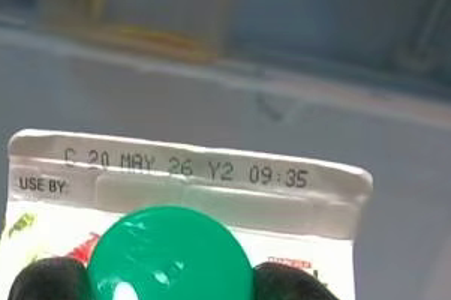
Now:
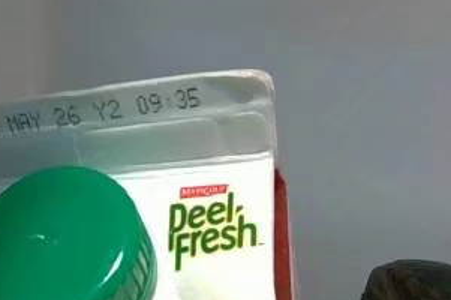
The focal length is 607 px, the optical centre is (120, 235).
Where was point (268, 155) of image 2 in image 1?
moved
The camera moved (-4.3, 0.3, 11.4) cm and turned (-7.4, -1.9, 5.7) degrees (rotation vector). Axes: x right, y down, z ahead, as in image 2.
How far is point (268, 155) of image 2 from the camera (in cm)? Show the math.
Same point in image 1: it moved, so can't triangulate
Estimated depth ~ 9.6 cm
